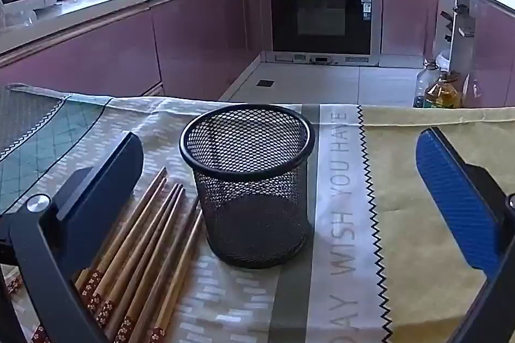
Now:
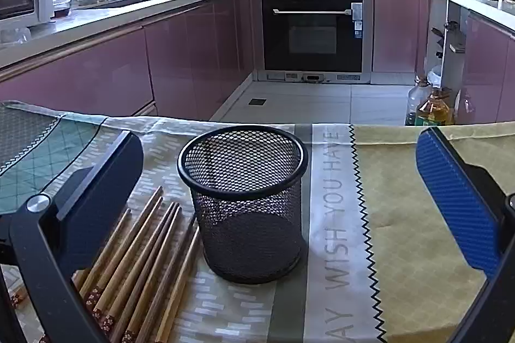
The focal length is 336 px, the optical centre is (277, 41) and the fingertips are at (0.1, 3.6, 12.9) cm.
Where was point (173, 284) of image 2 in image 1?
[174, 268]
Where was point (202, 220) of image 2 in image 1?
[205, 202]
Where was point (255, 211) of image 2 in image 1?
[259, 193]
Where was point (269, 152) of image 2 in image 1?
[274, 132]
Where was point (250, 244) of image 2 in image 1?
[254, 227]
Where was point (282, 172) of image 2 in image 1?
[288, 152]
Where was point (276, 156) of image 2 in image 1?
[282, 136]
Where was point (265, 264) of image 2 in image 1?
[269, 248]
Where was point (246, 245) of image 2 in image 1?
[250, 228]
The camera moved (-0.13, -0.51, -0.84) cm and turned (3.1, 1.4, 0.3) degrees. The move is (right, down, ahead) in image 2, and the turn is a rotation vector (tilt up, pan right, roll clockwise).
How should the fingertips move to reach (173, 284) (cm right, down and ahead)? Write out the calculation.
Match in image 1: (174, 268)
Lens distortion: too large to triangulate
Depth: about 19.8 cm
Right of the camera: about -8.0 cm
Down from the camera: about 18.6 cm
Offset = (right, down, depth) - fingertips = (-8.0, 18.6, 19.8) - (0.1, 3.6, 12.9) = (-8.1, 15.0, 6.9) cm
Would the fingertips close on that exact spot? no
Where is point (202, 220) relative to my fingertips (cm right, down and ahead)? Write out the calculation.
Match in image 1: (205, 202)
Lens distortion: too large to triangulate
Depth: about 20.8 cm
Right of the camera: about -5.3 cm
Down from the camera: about 12.6 cm
Offset = (right, down, depth) - fingertips = (-5.3, 12.6, 20.8) - (0.1, 3.6, 12.9) = (-5.4, 9.0, 7.9) cm
Would the fingertips close on that exact spot? no
